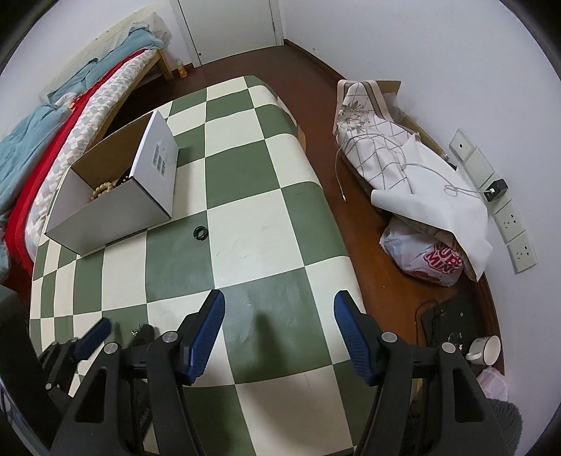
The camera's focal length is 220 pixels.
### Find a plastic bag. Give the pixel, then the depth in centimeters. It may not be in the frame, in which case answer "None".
(424, 260), 45.9 centimetres

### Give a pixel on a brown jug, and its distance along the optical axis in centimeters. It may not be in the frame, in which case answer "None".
None

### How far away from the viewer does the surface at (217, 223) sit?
About 19.9 centimetres.

